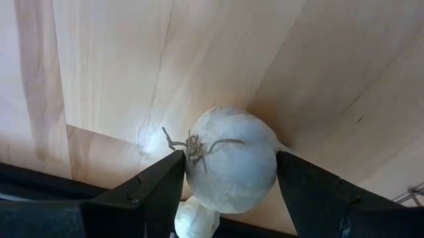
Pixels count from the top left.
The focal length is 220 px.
**How close are the fingertips to the white garlic bulb at 231,160, distance-wise, in cm? A rough figure will do. Spell it out.**
Two centimetres

